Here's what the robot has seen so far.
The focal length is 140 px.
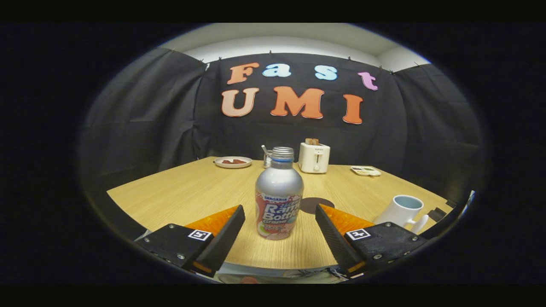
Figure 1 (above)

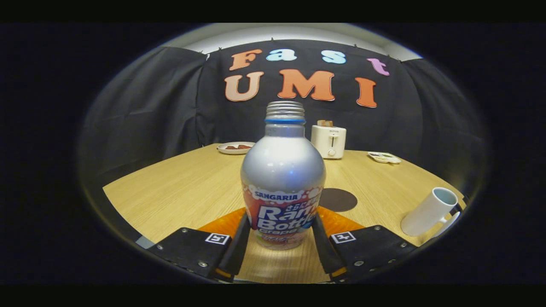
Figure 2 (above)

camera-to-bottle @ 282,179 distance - 9.0cm.
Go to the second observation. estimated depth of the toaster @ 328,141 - 50.2cm.
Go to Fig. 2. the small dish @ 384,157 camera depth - 48.3cm.
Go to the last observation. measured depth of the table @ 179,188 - 25.2cm.
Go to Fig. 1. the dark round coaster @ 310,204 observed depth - 31.4cm.
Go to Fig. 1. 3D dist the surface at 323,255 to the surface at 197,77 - 128.0cm.
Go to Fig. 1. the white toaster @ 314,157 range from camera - 59.1cm.
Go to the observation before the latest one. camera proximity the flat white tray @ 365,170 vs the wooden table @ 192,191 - The wooden table.
